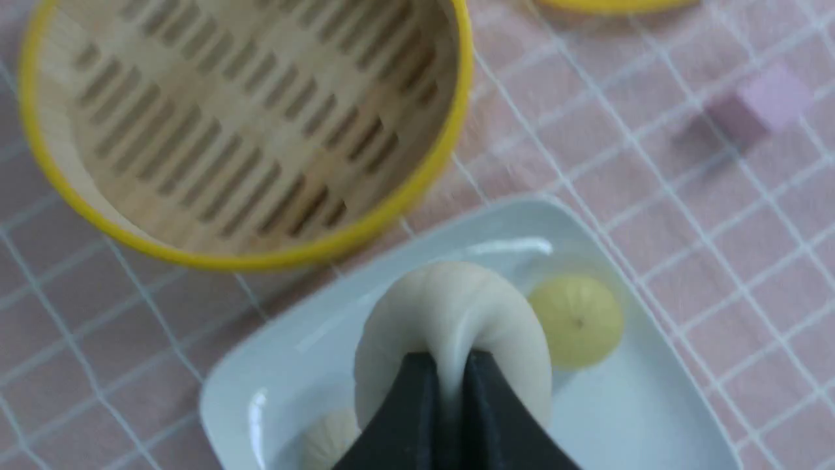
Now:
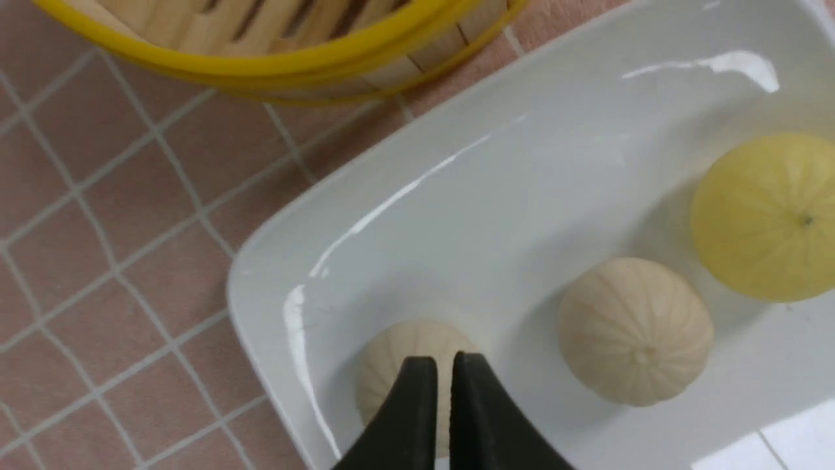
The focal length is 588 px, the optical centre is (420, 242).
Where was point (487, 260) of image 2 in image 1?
hidden
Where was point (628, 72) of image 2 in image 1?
[471, 243]
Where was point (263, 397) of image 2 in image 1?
out of view
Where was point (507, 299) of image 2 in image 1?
hidden
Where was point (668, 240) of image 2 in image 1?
hidden
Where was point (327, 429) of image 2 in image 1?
out of view
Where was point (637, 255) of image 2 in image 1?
hidden
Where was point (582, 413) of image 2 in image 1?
hidden
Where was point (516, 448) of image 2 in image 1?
on the gripper
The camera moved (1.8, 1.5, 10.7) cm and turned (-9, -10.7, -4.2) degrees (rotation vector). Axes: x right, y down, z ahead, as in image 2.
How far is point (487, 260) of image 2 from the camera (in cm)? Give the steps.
Same point in image 1: hidden, so can't triangulate
Depth by eye ≈ 23.1 cm
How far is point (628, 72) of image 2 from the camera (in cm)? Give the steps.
Same point in image 1: (471, 243)
Lens distortion: small
With the camera's turn undone = (471, 243) rotated by (9, 10.7, 4.2) degrees = (590, 156)
Parallax in y = 156 - 72 = 84 px
Pixels from centre = 156 - 242 = -86 px
Depth = (focal length · move down - pixels from centre · move ahead) / parallax = (588 · 1.5 - (-86) · 10.7) / 84 = (882 - (-920.2)) / 84 = 1802.2 / 84 = 21.5 cm
